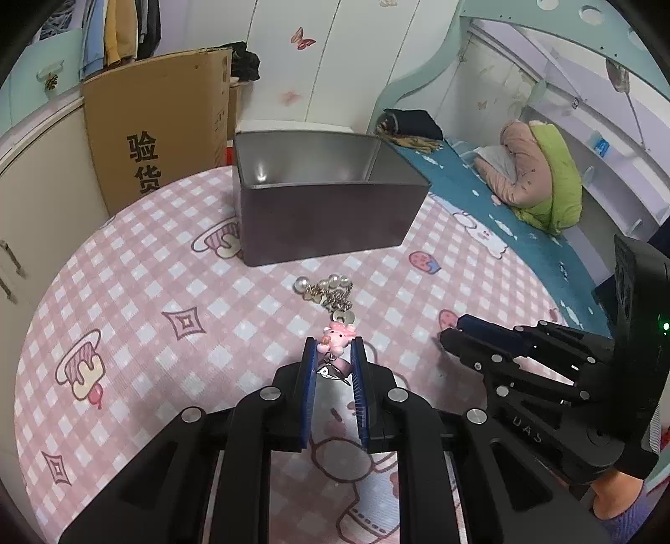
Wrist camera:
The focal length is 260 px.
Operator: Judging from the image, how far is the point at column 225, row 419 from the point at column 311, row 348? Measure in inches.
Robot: Roughly 2.0 inches.
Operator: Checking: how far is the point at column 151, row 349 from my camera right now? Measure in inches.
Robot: Roughly 5.0 inches.
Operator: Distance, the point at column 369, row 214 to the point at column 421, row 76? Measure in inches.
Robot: Roughly 60.1 inches.
